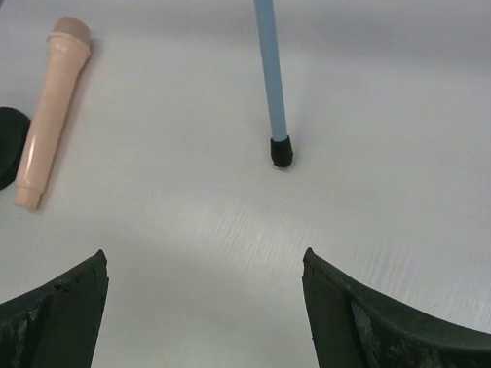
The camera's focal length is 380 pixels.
To drag the beige-pink toy microphone toward the centre of the photo, which way should it be pulled, right or left?
right

As a diptych made by cutting this image in two, which panel omits the beige-pink toy microphone, right or left?
right

